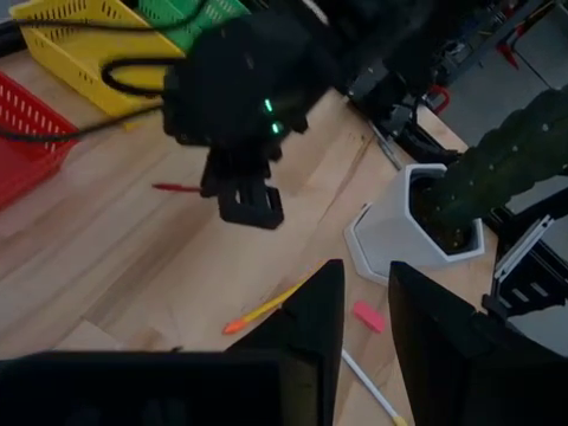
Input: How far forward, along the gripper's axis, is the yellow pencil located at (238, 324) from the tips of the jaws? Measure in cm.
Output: 25.0
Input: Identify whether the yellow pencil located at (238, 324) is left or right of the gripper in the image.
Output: left
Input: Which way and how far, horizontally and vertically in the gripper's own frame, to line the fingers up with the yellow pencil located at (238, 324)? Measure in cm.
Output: 11.8 left, 19.5 down
